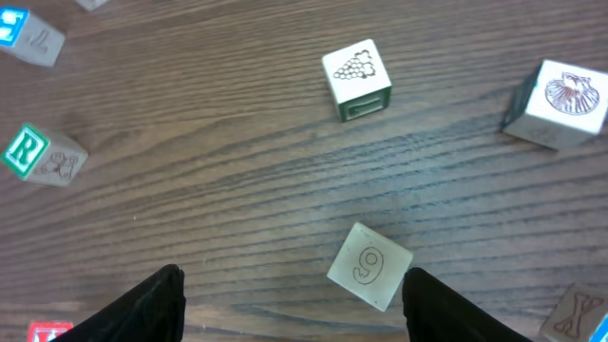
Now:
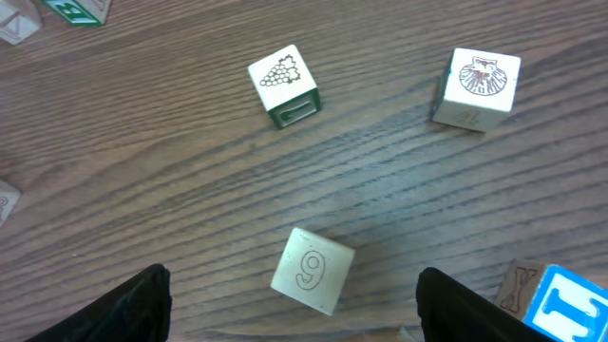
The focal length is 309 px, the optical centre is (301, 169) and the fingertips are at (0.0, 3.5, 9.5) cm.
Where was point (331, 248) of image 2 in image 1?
[390, 247]
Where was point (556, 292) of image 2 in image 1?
out of view
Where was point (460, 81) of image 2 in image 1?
[545, 96]
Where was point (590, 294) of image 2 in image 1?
out of view
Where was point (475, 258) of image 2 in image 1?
[531, 277]
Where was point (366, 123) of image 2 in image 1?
[431, 126]
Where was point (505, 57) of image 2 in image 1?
[600, 75]
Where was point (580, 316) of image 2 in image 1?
out of view
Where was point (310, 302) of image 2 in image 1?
[364, 296]
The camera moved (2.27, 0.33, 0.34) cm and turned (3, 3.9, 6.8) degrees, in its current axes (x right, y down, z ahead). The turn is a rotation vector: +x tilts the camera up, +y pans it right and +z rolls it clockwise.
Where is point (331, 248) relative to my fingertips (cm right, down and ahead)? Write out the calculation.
Same point in image 1: (390, 247)
Lens distortion: small
Without the rotation = (390, 247) rotated by (-3, -3.9, -6.8) degrees = (378, 253)
Disparity in x = 378 - 331 = 47 px
Pixels from centre = 378 - 301 = 77 px
Depth = (focal length * move right - pixels from centre * move ahead) / disparity = (309 * 2.27 - 77 * 0.34) / 47 = (701.43 - 26.18) / 47 = 675.25 / 47 = 14.4 cm
Right of the camera = (x - centre x) * depth / focal length = (331 - 301) * 14.4 / 309 = 1.4 cm
Down from the camera = (y - centre y) * depth / focal length = (248 - 169) * 14.4 / 309 = 3.7 cm
From the fingertips = (right, down, depth) - fingertips = (1.4, 3.7, 14.4) - (0.0, 3.5, 9.5) = (1.4, 0.2, 4.9) cm
If I closed now, would that point be between the fingertips? no
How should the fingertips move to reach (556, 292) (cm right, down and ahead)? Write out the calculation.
Same point in image 1: out of view, so can't triangulate
Estimated depth ≈ 12.0 cm
Right of the camera = (x - centre x) * depth / focal length = (556 - 301) * 12.0 / 309 = 9.9 cm
Down from the camera = (y - centre y) * depth / focal length = (292 - 169) * 12.0 / 309 = 4.8 cm
From the fingertips = (right, down, depth) - fingertips = (9.9, 4.8, 12.0) - (0.0, 3.5, 9.5) = (9.9, 1.3, 2.5) cm
If I closed now, would that point be between the fingertips? no
